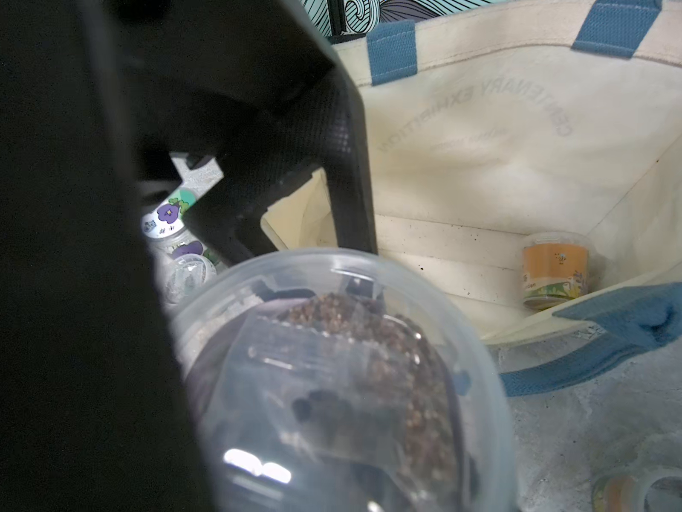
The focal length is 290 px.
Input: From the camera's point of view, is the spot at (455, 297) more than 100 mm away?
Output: Yes
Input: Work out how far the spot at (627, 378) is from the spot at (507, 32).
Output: 323 mm
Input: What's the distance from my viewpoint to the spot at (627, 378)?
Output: 299 mm
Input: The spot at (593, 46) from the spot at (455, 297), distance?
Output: 238 mm
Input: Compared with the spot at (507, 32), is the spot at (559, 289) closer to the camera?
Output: No
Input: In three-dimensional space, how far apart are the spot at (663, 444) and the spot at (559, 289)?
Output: 144 mm
